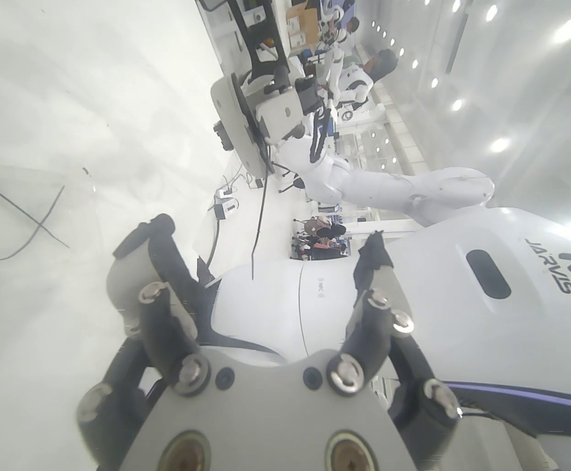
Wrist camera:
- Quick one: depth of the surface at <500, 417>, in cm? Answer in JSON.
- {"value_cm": 29}
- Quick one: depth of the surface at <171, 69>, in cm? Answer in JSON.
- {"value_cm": 38}
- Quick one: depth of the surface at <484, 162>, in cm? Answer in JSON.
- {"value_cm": 393}
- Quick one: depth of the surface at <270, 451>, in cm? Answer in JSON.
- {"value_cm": 5}
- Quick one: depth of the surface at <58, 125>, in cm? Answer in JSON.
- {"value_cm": 21}
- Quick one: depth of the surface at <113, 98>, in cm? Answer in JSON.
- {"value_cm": 28}
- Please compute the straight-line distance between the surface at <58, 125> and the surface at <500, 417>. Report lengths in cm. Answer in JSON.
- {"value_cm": 65}
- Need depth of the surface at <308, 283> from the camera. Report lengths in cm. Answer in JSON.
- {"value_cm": 39}
